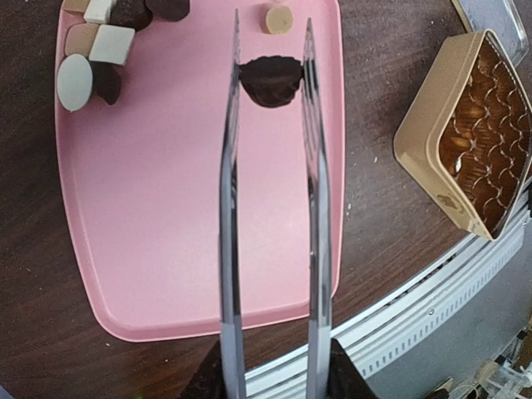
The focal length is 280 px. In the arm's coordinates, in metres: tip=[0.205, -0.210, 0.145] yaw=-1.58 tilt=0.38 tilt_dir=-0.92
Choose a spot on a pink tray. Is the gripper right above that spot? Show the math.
Pink tray: pixel (139, 158)
Spot straight below the gripper: (225, 241)
Gap right in the picture ≈ -0.064 m
Gap up in the picture ≈ 0.069 m
Picture right, in the arm's axes = (cos(yaw), sin(yaw)) = (cos(-1.58), sin(-1.58)) = (-0.009, -1.000)
Picture up, in the arm's axes = (-sin(yaw), cos(yaw)) = (1.000, -0.009)
Move = gap right × picture right + gap up × picture up = -0.064 × (-0.009, -1.000) + 0.069 × (1.000, -0.009) = (0.070, 0.063) m
Target = tip + move = (0.205, -0.210) + (0.070, 0.063) = (0.275, -0.147) m
Distance to move = √(0.070² + 0.063²) = 0.094 m
Lined up (within 0.02 m)? 0.094 ≥ 0.02, so no
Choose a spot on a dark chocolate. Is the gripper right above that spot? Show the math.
Dark chocolate: pixel (270, 79)
Spot straight below the gripper: (225, 241)
Gap right in the picture ≈ 0.007 m
Gap up in the picture ≈ 0.100 m
Picture right, in the arm's axes = (cos(yaw), sin(yaw)) = (cos(-1.58), sin(-1.58)) = (-0.009, -1.000)
Picture up, in the arm's axes = (-sin(yaw), cos(yaw)) = (1.000, -0.009)
Move = gap right × picture right + gap up × picture up = 0.007 × (-0.009, -1.000) + 0.100 × (1.000, -0.009) = (0.100, -0.008) m
Target = tip + move = (0.205, -0.210) + (0.100, -0.008) = (0.305, -0.218) m
Distance to move = √(0.100² + (-0.008)²) = 0.100 m
Lined up (within 0.02 m)? 0.100 ≥ 0.02, so no
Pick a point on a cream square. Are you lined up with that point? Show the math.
Cream square: pixel (113, 41)
Spot straight below the gripper: (225, 241)
Gap right in the picture ≈ -0.080 m
Gap up in the picture ≈ 0.152 m
Picture right, in the arm's axes = (cos(yaw), sin(yaw)) = (cos(-1.58), sin(-1.58)) = (-0.009, -1.000)
Picture up, in the arm's axes = (-sin(yaw), cos(yaw)) = (1.000, -0.009)
Move = gap right × picture right + gap up × picture up = -0.080 × (-0.009, -1.000) + 0.152 × (1.000, -0.009) = (0.153, 0.079) m
Target = tip + move = (0.205, -0.210) + (0.153, 0.079) = (0.358, -0.131) m
Distance to move = √(0.153² + 0.079²) = 0.172 m
Lined up (within 0.02 m)? 0.172 ≥ 0.02, so no
